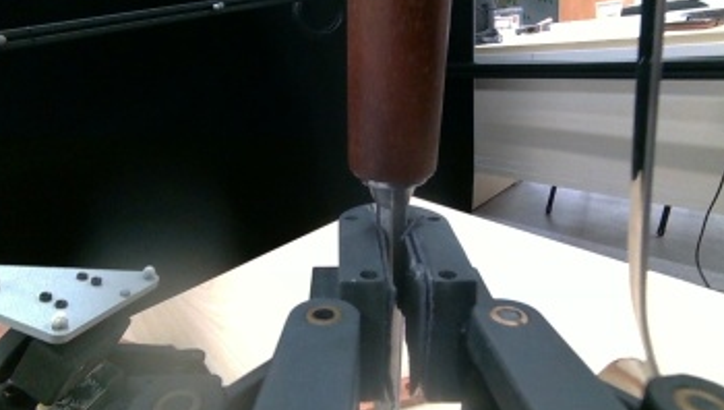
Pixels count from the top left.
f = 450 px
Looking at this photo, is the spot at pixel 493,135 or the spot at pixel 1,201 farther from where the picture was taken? The spot at pixel 493,135
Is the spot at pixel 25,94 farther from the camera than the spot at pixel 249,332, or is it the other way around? The spot at pixel 25,94
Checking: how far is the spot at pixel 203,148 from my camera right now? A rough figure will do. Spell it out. One hundred thirty-five centimetres
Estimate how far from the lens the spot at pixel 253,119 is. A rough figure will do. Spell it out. One hundred forty-four centimetres
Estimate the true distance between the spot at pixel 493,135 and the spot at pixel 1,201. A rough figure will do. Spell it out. One hundred fifty-five centimetres
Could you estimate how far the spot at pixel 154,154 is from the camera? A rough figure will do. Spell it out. One hundred twenty-six centimetres
